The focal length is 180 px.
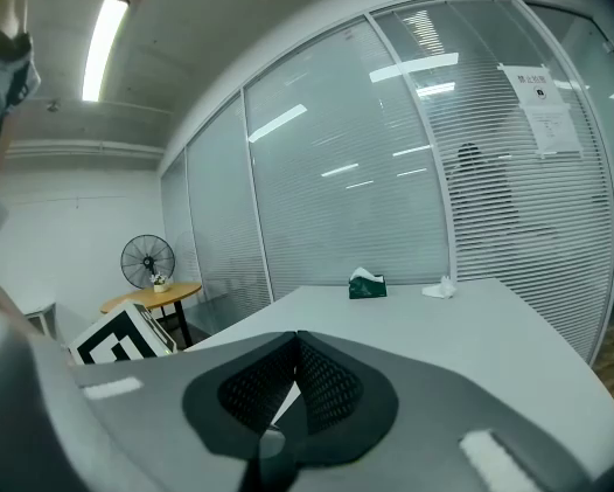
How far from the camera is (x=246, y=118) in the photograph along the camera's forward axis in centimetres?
114.1

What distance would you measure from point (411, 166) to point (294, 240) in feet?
2.42

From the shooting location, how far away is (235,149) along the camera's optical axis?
4.071 ft

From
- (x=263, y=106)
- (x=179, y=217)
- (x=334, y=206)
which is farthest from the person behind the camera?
(x=179, y=217)

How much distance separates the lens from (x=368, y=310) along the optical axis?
0.60 metres

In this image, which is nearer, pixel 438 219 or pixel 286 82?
pixel 438 219

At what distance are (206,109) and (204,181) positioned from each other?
0.81 metres

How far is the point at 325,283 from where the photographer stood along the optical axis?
1.00 meters

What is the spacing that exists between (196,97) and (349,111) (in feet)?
6.45

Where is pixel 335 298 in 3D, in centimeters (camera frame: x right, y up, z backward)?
(13.0, -23.7, -77.6)

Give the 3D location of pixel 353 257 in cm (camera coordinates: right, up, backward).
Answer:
(24.0, -6.1, -90.2)

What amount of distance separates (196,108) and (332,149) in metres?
1.85

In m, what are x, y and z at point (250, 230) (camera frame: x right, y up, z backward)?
(-0.416, 0.112, -1.253)

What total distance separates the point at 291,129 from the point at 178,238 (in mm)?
2037

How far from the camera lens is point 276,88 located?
38.60 inches

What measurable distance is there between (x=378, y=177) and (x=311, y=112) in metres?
0.56

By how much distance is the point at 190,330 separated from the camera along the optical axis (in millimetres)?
2102

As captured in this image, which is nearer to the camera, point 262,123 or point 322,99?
point 322,99

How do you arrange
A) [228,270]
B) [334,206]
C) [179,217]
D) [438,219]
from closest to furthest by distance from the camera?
[438,219] < [334,206] < [228,270] < [179,217]

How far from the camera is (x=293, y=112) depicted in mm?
946

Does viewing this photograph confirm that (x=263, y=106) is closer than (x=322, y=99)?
No

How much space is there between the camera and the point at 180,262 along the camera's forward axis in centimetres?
207.4

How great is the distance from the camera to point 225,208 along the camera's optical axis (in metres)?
1.38
